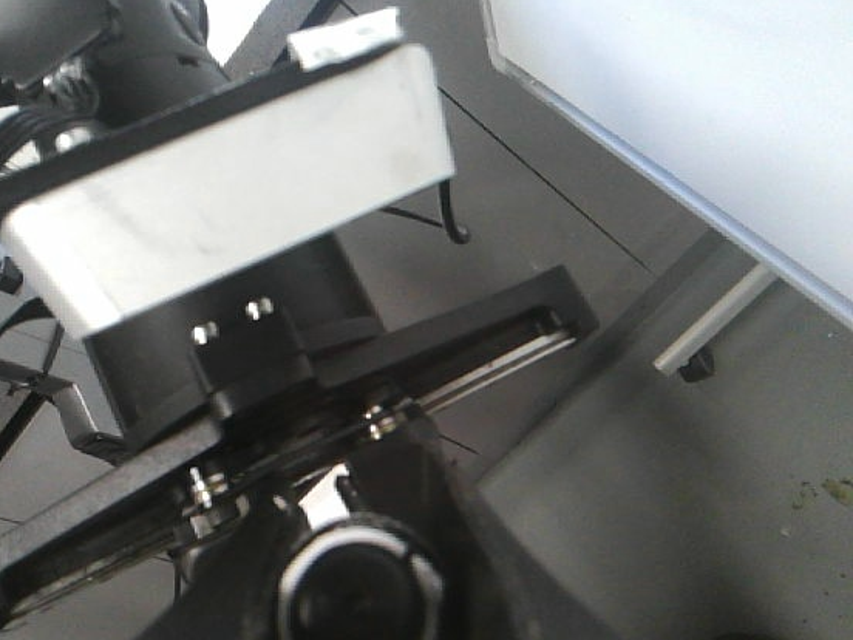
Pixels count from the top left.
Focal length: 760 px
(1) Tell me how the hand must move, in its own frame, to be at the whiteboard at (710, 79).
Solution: 191 millimetres to the right / 49 millimetres up / 348 millimetres forward
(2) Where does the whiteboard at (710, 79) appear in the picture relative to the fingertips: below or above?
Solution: above
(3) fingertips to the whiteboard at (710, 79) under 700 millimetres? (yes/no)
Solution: yes
